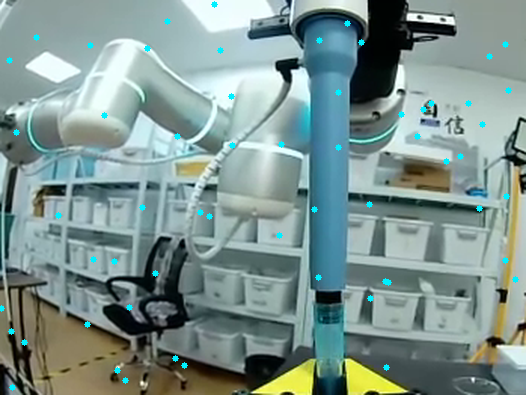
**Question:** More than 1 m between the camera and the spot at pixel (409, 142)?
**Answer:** yep

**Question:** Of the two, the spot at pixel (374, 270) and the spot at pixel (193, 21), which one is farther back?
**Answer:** the spot at pixel (193, 21)

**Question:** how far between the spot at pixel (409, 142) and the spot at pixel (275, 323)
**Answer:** about 1.71 m

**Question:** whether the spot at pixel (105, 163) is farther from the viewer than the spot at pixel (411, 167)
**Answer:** yep

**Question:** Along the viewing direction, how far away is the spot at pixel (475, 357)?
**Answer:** about 1.30 m

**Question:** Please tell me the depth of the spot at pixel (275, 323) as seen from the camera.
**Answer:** about 2.21 m

